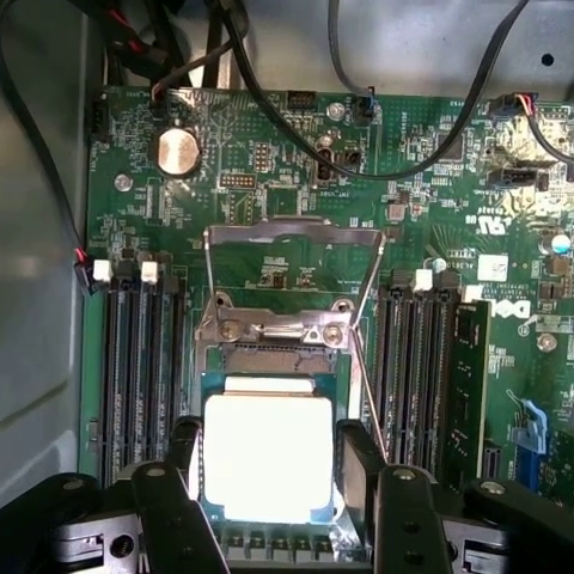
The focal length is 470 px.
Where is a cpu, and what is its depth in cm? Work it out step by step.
Pixel: (269, 460)
Edges: (268, 377), (268, 521)
Span in pixels = 521 - 377 = 144 px
True span ≈ 4.4 cm
Depth = focal length × true span / span in pixels = 470 × 4.4 / 144 = 14.4 cm
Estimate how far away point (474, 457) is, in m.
0.18
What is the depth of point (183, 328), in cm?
21.5
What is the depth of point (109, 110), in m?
0.21
